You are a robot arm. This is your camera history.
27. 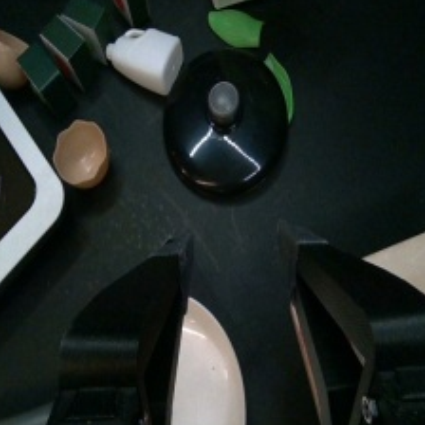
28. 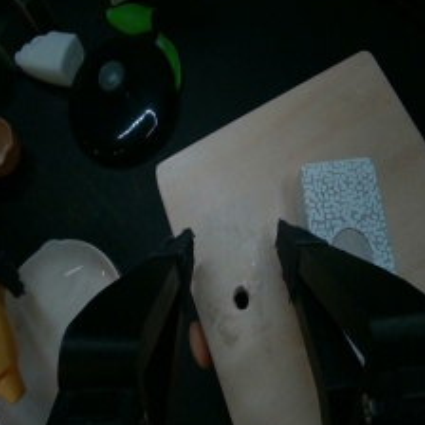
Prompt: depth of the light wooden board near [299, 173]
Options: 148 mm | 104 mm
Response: 148 mm

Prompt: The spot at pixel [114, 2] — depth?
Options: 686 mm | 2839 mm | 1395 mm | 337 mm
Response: 337 mm

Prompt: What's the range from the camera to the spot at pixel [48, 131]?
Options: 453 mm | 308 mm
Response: 308 mm

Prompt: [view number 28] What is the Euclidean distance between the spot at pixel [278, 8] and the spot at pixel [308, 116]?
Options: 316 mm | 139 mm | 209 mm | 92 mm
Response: 209 mm

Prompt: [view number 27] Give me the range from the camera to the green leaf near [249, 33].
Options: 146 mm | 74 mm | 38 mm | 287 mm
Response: 287 mm

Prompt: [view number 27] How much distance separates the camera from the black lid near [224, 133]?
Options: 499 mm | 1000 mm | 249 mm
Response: 249 mm

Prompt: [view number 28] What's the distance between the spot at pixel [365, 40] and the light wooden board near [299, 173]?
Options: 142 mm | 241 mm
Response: 241 mm

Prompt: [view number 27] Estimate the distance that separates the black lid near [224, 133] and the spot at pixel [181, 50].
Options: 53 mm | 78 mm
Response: 78 mm

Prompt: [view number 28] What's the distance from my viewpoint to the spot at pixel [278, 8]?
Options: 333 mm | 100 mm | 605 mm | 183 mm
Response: 333 mm

